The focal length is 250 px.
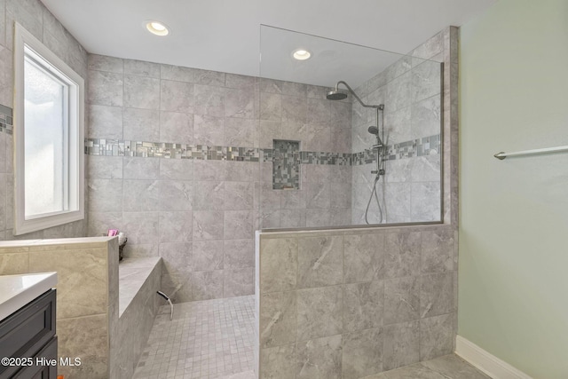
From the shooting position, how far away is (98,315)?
1.25 metres

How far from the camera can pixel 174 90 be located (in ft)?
8.83

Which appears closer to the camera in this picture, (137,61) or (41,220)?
(41,220)

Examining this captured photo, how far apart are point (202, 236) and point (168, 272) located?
500 mm

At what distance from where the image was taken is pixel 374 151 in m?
1.96

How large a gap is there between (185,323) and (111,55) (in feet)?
8.82

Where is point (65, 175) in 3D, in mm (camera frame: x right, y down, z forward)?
(-1960, -127, 2271)

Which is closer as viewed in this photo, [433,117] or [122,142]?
[433,117]

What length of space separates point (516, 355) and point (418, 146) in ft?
4.83

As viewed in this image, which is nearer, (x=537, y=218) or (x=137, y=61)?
(x=537, y=218)

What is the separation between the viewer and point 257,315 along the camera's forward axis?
4.94ft

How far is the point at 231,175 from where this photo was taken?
112 inches

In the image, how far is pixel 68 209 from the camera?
2299 millimetres

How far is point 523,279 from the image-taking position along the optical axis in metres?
1.53

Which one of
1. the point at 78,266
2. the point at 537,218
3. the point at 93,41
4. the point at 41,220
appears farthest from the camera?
the point at 93,41

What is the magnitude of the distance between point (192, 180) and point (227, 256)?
93 centimetres

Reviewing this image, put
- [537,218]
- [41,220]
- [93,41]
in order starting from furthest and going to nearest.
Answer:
[93,41], [41,220], [537,218]

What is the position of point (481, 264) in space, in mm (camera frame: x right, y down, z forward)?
(1382, 522, 1774)

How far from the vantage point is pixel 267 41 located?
1700 mm

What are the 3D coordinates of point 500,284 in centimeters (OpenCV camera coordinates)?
(141, 62, 165)

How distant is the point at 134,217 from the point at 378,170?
2389mm

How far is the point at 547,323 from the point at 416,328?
2.30 ft

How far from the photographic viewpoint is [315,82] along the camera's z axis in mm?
1829
